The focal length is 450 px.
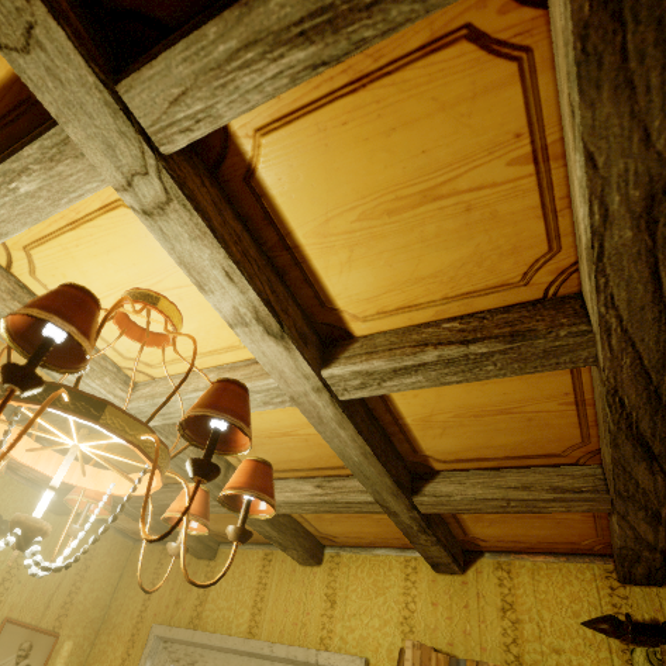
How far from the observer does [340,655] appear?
232 centimetres

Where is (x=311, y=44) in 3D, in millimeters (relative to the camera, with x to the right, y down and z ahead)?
(-36, -446, 714)

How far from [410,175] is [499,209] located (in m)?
0.20

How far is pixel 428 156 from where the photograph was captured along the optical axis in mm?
938

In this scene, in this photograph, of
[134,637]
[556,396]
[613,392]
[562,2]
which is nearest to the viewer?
[562,2]

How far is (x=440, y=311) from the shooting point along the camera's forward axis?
1.24 meters

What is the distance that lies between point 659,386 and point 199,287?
1.14 metres

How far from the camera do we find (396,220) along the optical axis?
1052 mm

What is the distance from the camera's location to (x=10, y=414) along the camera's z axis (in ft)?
6.67

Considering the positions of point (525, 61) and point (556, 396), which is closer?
point (525, 61)

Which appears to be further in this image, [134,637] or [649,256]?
[134,637]

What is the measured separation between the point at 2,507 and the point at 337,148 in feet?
10.2

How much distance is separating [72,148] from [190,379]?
2.90 feet

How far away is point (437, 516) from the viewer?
7.06 ft

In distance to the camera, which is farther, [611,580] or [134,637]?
[134,637]

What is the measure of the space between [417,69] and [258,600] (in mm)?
2950

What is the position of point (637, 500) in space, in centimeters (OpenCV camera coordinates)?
(99, 56, 157)

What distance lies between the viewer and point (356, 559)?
2684 mm

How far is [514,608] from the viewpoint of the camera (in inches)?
87.6

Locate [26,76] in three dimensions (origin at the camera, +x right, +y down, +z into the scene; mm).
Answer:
(-558, -463, 784)

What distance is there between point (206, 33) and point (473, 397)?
1222mm

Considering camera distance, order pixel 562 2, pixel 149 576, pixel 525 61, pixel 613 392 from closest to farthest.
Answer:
1. pixel 562 2
2. pixel 525 61
3. pixel 613 392
4. pixel 149 576

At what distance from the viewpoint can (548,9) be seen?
2.46 ft
